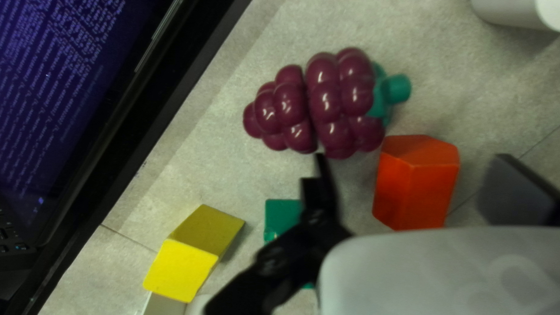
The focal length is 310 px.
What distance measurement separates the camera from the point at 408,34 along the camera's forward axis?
149mm

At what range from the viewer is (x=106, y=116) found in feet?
0.465

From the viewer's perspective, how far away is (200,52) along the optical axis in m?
0.150

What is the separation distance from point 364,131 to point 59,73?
14.4 cm

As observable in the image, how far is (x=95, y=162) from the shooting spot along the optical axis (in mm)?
153

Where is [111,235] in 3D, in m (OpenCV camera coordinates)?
(-0.107, 0.050, 0.198)

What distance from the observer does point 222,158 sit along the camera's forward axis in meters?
0.176

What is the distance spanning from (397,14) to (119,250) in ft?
0.698

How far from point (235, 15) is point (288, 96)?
51 mm

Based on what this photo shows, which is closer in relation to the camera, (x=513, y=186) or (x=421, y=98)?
(x=513, y=186)

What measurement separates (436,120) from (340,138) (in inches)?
3.07

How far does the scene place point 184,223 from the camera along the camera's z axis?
168mm

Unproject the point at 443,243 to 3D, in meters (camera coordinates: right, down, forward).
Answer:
(0.041, 0.021, 0.078)

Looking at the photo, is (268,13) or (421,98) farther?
(421,98)

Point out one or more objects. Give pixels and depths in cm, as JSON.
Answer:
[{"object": "orange-red block", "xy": [412, 190], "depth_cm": 14.7}]

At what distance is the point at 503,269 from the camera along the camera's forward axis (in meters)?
0.070

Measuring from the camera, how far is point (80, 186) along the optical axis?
0.520ft
